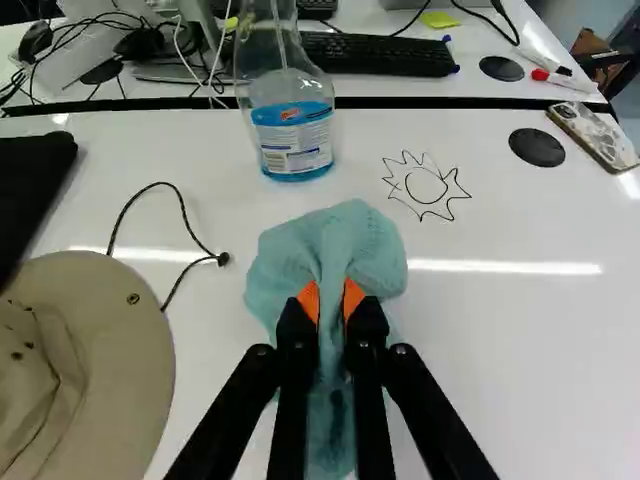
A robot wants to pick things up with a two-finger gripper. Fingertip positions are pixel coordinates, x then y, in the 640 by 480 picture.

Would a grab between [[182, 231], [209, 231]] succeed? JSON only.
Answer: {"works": true}

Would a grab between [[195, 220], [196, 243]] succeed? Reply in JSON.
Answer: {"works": false, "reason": "too_narrow"}

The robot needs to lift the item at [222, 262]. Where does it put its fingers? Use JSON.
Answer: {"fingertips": [[183, 232], [204, 219]]}

